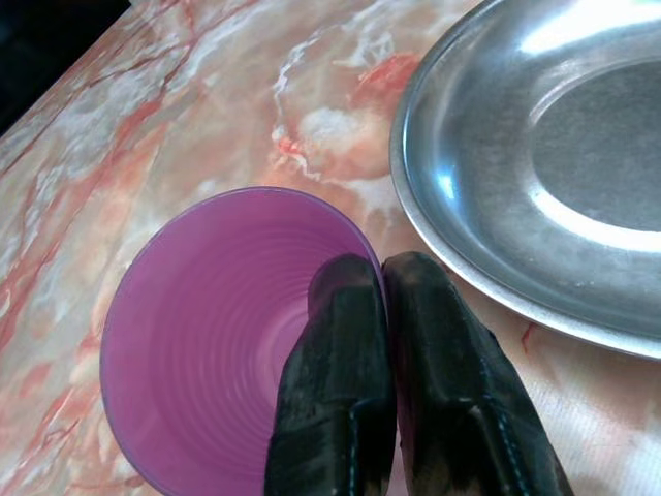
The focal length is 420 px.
Query: Range to the steel plate near (537, 154)? Report lengths in cm. Round it.
Result: The depth is 18 cm.
Query: Depth reading at the purple cup near (222, 331)? Report lengths in cm. Round it.
Result: Approximately 15 cm.
Query: Which object, the surface at (581, 468) or the surface at (467, 191), has more distance to the camera?
Result: I'd go with the surface at (467, 191).
